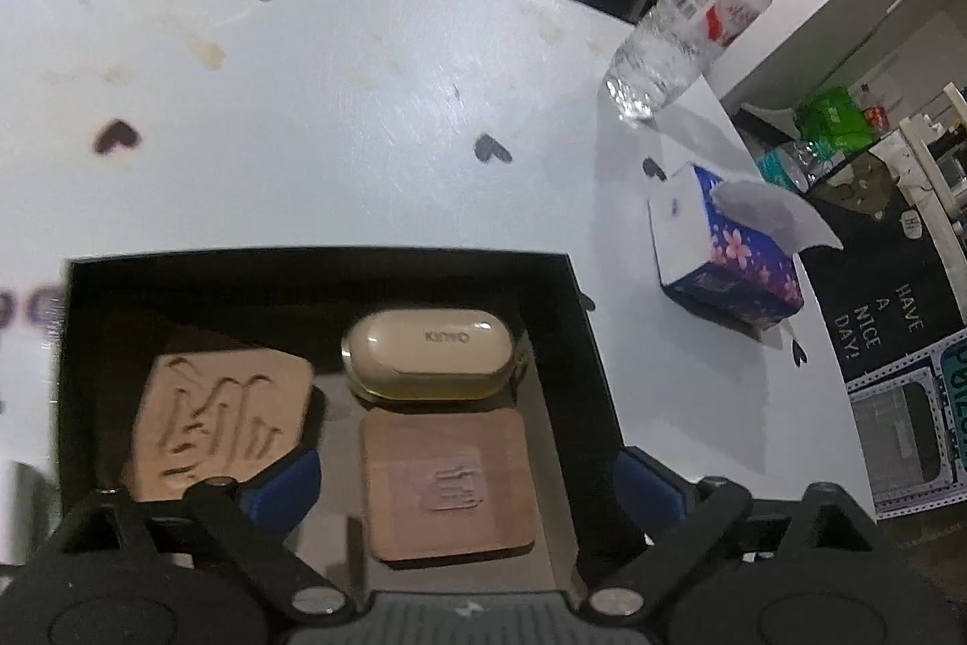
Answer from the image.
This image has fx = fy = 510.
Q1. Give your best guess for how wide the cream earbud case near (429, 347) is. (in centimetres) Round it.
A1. I'd estimate 4 centimetres.

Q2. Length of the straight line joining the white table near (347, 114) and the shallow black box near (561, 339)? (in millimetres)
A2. Roughly 186 millimetres.

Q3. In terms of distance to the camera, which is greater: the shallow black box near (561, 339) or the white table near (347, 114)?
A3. That's the white table.

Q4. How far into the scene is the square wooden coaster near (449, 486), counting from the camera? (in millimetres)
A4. 202 millimetres, roughly.

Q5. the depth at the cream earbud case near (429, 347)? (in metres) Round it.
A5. Around 0.20 metres.

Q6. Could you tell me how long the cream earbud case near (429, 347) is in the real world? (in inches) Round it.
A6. 3 inches end to end.

